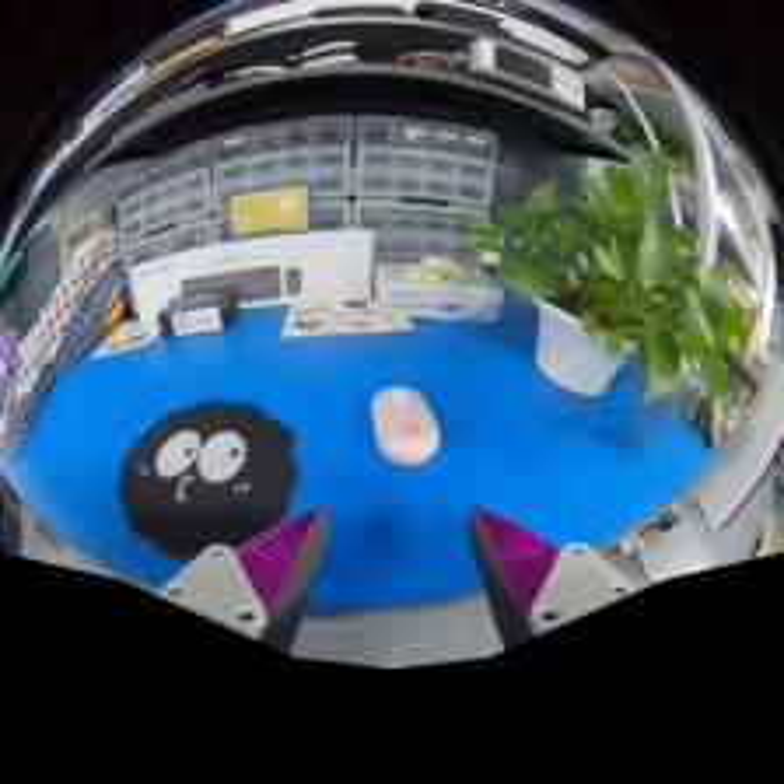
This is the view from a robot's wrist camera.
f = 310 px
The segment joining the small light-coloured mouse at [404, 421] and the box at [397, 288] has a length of 29 centimeters.
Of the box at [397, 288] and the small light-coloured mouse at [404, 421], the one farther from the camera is the box.
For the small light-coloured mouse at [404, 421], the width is 5 centimeters.
